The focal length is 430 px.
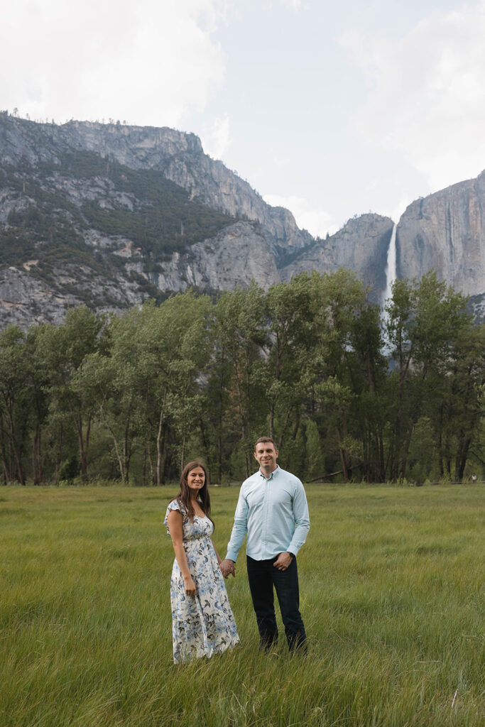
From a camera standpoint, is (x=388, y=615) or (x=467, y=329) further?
(x=467, y=329)

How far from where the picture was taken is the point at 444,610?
5.42 m

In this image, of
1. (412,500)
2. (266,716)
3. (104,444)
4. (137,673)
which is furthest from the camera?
(104,444)

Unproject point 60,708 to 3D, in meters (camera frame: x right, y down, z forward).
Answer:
(-1.16, 2.19, 2.75)

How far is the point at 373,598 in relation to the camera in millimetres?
5902

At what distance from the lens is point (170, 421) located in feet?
127

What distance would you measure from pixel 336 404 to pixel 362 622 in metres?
29.6

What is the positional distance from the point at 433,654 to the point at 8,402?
145 ft

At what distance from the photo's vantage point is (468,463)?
5256 cm

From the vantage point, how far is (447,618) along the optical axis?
5.12 meters

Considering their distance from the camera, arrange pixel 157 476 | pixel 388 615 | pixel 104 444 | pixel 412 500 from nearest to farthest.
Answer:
1. pixel 388 615
2. pixel 412 500
3. pixel 157 476
4. pixel 104 444

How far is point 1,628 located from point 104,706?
8.11ft

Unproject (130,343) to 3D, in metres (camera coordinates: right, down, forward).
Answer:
(-9.53, -1.72, 36.81)

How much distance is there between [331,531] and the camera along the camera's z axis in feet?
39.4

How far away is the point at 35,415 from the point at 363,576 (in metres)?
44.4

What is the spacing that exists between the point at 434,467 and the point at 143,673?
5148 cm

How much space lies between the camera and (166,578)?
7.25 metres

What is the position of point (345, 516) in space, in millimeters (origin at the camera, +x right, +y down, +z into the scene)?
(3672, 5457, 15461)

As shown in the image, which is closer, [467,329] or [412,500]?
[412,500]

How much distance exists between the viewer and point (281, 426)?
45844 millimetres

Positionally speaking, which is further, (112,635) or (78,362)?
(78,362)

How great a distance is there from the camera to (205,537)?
4207 millimetres

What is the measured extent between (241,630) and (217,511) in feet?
41.0
